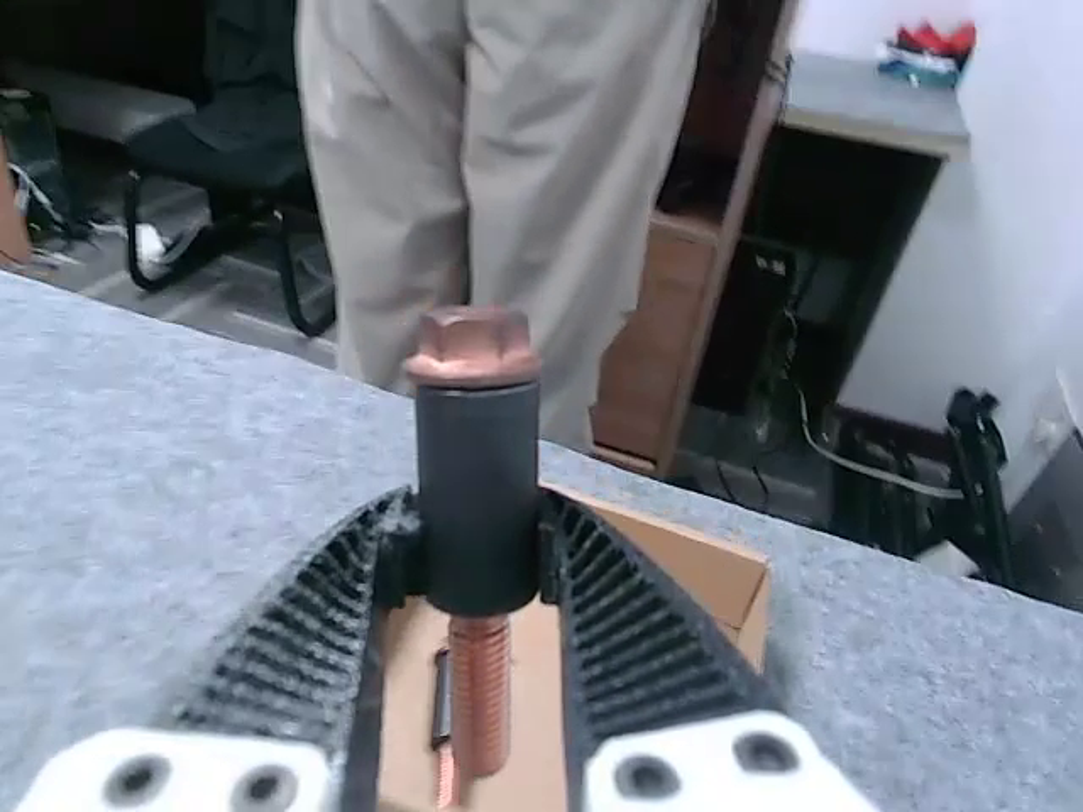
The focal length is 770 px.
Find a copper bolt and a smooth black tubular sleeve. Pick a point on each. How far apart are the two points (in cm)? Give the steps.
Copper bolt: at (479, 643), depth ≈ 13.1 cm
Smooth black tubular sleeve: at (476, 432), depth ≈ 11.5 cm
Offset in the image plane ≈ 3.7 cm
Depth offset = 13.1 - 11.5 = 1.6 cm
Distance = √(offset in the image plane² + depth offset²) = √(3.7² + 1.6²) = 4.0 cm
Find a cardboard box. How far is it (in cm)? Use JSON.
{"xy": [720, 574], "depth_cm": 34.2}
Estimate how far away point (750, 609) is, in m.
0.34
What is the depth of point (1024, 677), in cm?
33.3
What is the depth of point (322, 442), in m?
0.43
